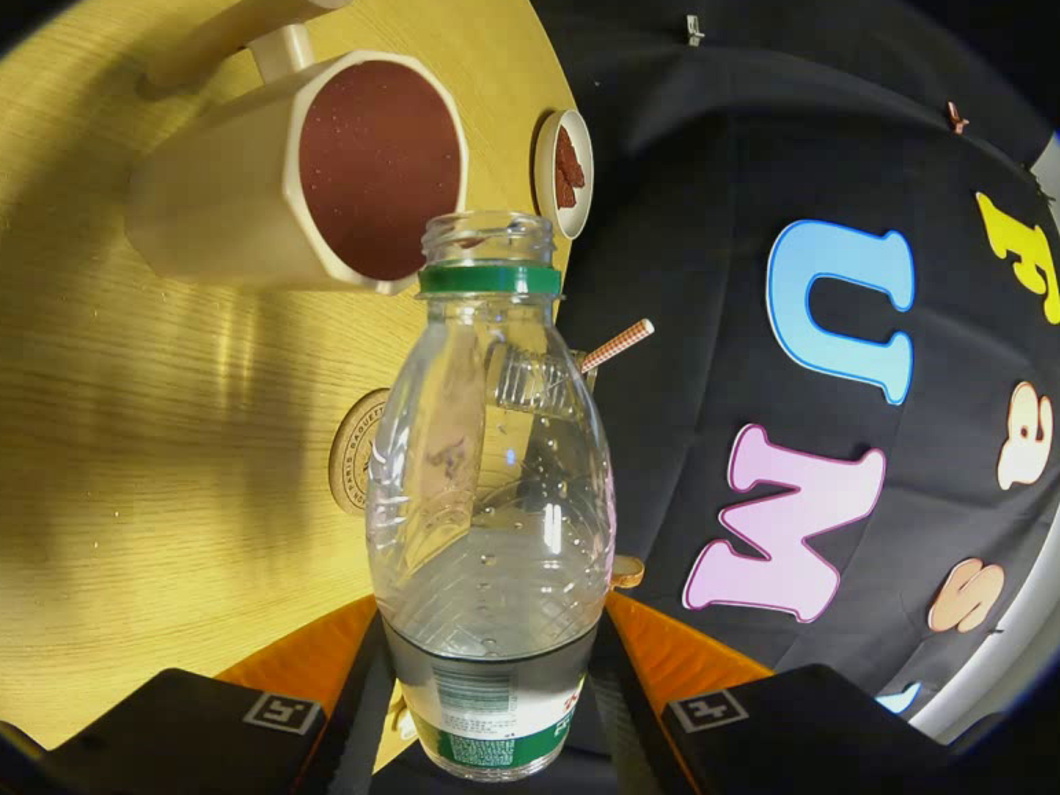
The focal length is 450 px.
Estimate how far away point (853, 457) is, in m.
0.54
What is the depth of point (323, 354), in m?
0.23
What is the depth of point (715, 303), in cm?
61.6
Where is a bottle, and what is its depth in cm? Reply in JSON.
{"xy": [492, 502], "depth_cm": 9.2}
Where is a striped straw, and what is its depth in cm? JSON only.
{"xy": [619, 344], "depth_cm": 34.7}
